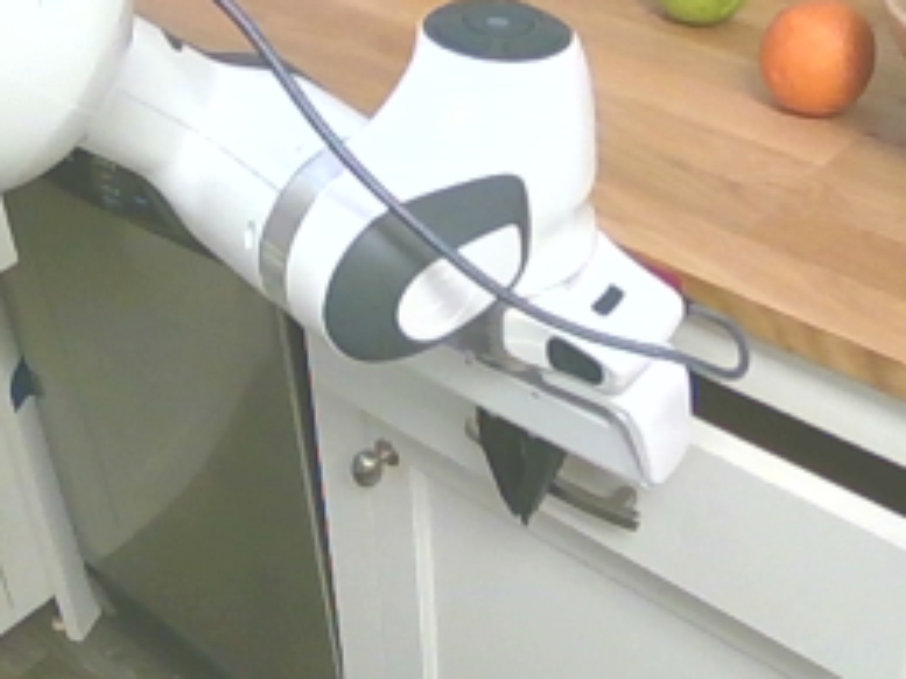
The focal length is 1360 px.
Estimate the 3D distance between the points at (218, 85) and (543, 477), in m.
0.310
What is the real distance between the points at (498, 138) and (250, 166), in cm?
11.2
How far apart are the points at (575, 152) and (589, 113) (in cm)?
1.9
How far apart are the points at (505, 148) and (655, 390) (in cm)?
15.8
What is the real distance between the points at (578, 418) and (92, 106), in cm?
37.2
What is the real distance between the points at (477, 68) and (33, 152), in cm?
22.4
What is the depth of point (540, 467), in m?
0.782
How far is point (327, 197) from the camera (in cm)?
57.6
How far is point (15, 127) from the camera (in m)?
0.400
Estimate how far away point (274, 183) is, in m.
0.595
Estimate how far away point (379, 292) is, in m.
0.564
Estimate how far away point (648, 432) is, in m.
0.674
